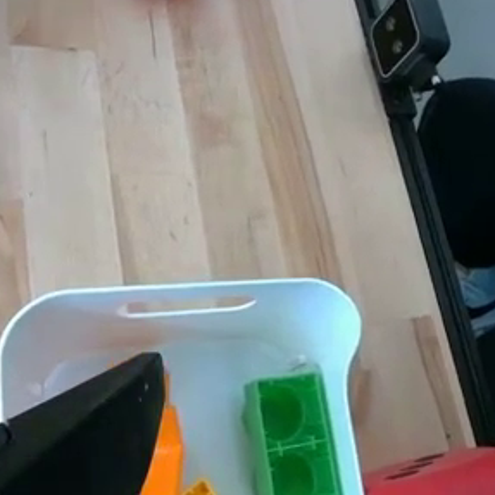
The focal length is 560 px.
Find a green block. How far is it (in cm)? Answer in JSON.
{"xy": [297, 480], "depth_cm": 25.0}
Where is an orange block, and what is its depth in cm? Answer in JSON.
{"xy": [166, 466], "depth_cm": 20.5}
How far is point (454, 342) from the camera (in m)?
0.349
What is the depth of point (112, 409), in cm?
8.4
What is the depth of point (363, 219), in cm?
35.2
